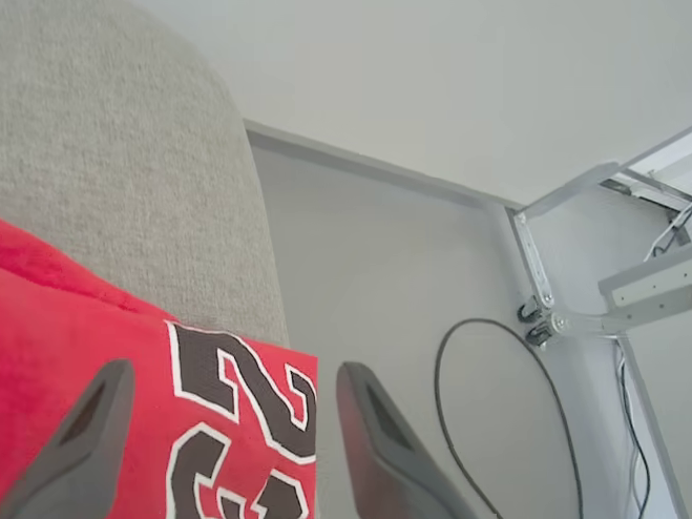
Q1. How much is the distance from the surface at <48, 107> to the surface at <500, 428>?
A1. 73.3 centimetres

Q2. What's the range from the camera to the surface at <482, 334>?
A2. 85.6 centimetres

Q3. distance from the surface at <493, 313> to the surface at <384, 341>?
A3. 24.9 centimetres

Q4. The surface at <500, 428> — depth?
A4. 78.4 centimetres

Q5. Is the surface at <332, 319> nearer the camera than the surface at <48, 107> is? Write 1 for yes and 0 for no.
A5. 0

Q6. in the picture how much farther away the surface at <493, 313> is than the surface at <384, 341>
A6. 17.0 centimetres

Q7. depth from camera for the surface at <434, 181>
A7. 97.1 centimetres

